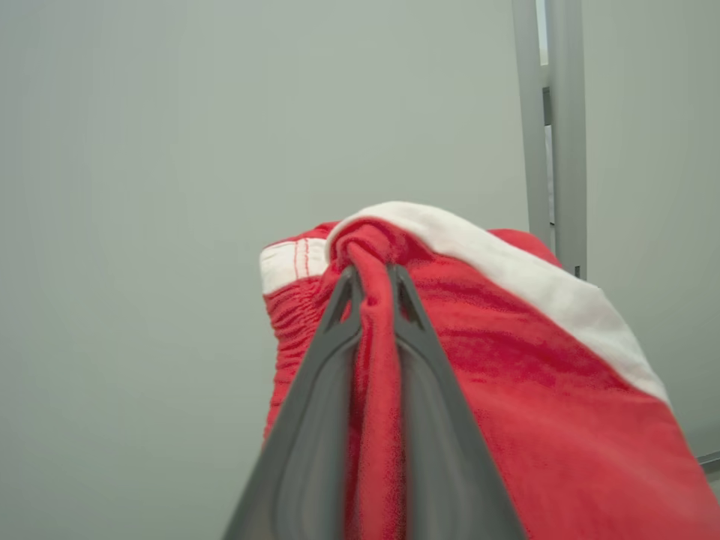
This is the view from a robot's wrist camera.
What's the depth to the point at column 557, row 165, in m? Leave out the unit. 0.455
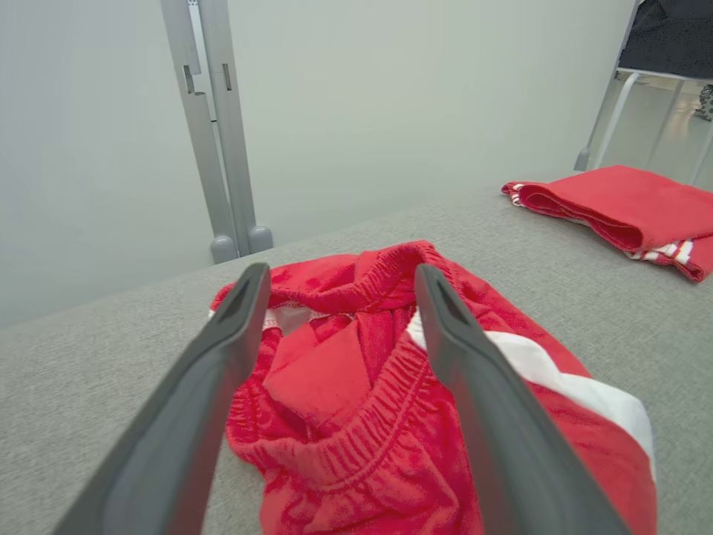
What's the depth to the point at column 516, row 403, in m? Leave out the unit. 0.068
